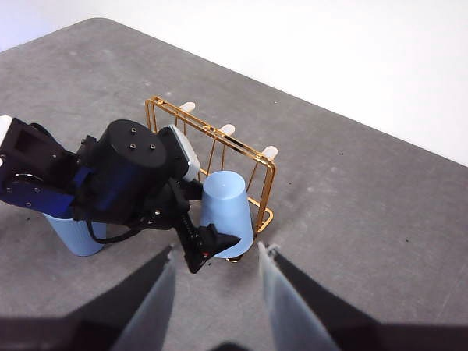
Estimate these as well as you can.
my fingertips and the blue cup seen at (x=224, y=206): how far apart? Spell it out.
Three hundred two millimetres
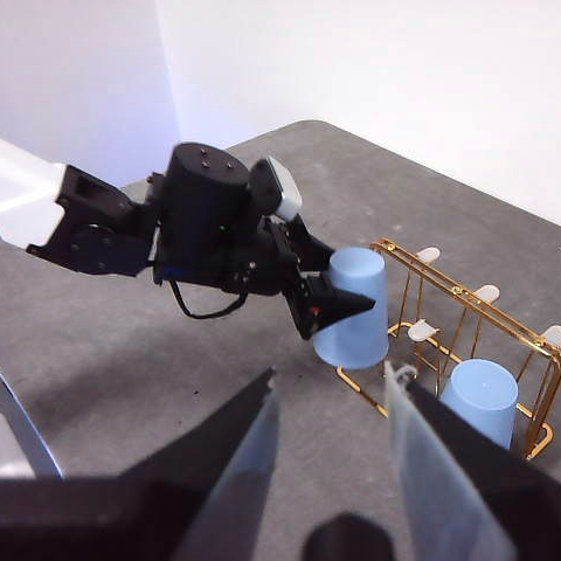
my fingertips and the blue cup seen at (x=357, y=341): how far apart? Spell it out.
Three hundred eighty-three millimetres
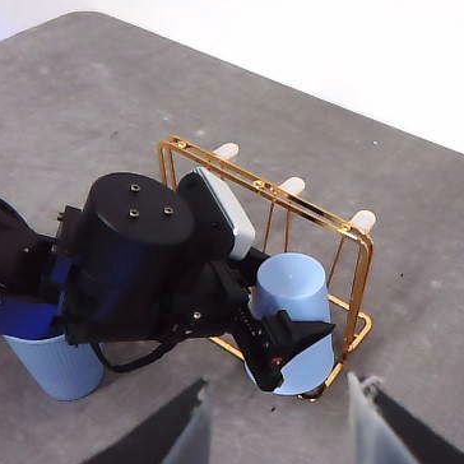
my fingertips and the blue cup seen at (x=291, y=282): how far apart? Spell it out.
Three hundred seven millimetres
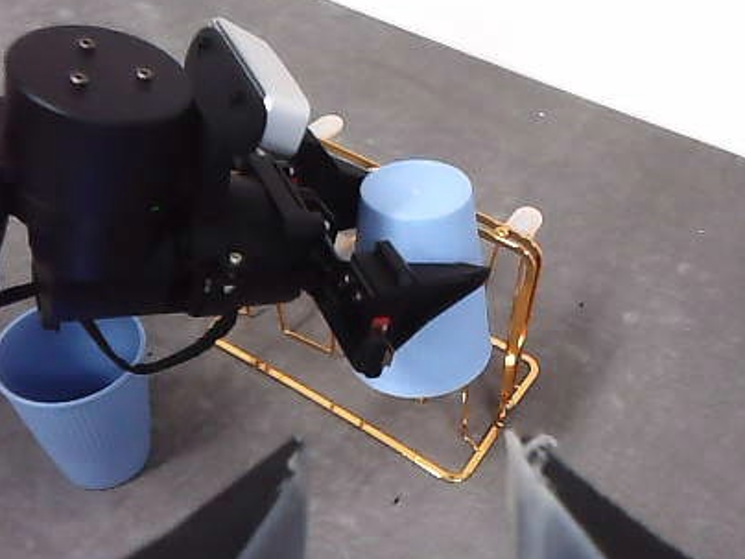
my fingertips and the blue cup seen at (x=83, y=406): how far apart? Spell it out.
Three hundred eighty-one millimetres
